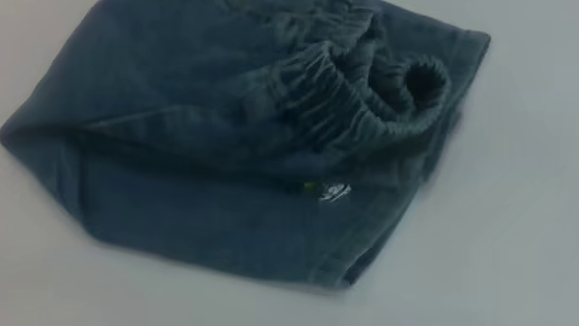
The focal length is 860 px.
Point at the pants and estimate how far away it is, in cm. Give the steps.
Position in the image: (202, 125)
Edge pixels: (67, 40), (417, 191)
Apparent span = √((417 − 67)² + (191 − 40)²) = 381 px
Actual span ≈ 25.7 cm
Distance = focal length × actual span ÷ apparent span = 860 × 25.7 ÷ 381 = 58.0 cm
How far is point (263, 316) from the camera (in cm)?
51.4
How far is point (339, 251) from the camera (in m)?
0.536
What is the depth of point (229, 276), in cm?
52.9
